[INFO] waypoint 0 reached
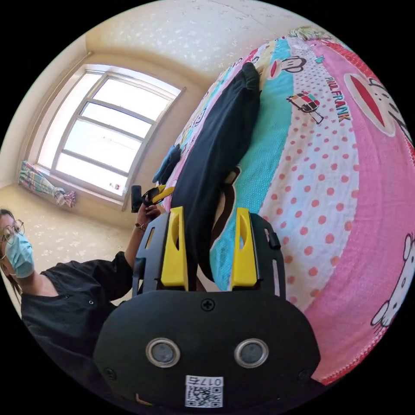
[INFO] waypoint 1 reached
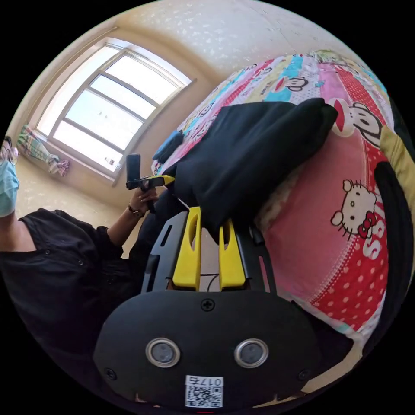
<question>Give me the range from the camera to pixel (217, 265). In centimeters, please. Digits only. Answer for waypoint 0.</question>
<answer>16.4</answer>
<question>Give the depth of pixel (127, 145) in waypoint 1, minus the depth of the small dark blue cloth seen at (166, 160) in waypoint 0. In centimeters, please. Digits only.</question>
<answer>53.0</answer>
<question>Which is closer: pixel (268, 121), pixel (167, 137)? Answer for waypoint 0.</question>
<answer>pixel (268, 121)</answer>
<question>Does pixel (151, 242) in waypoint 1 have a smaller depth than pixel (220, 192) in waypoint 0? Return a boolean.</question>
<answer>False</answer>
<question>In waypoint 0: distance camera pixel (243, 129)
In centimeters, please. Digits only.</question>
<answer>19.5</answer>
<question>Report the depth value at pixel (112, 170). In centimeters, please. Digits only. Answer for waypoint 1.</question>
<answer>121.0</answer>
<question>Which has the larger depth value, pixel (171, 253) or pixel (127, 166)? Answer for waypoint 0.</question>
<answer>pixel (127, 166)</answer>
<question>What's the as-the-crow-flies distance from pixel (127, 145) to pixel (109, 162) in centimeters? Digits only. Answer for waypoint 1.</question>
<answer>29.3</answer>
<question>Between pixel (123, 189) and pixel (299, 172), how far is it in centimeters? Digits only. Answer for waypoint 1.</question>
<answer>165.9</answer>
